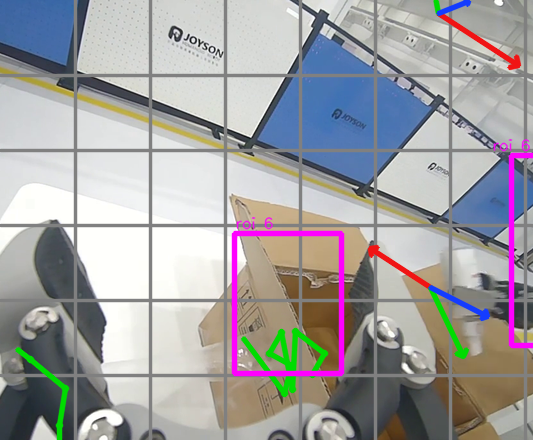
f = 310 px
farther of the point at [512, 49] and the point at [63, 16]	the point at [512, 49]
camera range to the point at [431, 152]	3.20 metres
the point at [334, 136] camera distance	2.84 metres
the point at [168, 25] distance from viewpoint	1.95 metres
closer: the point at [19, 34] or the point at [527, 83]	the point at [19, 34]
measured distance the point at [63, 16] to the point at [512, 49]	6.38 metres
